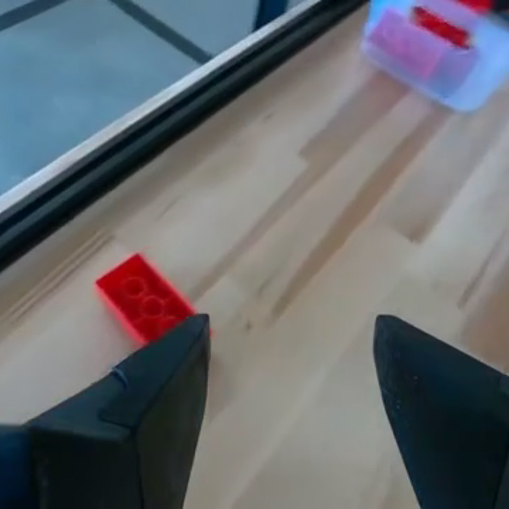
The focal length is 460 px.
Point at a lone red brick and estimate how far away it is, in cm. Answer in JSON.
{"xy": [144, 296], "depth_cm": 25.4}
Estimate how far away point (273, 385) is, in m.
0.262
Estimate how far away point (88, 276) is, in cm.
27.6
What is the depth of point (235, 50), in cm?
38.3
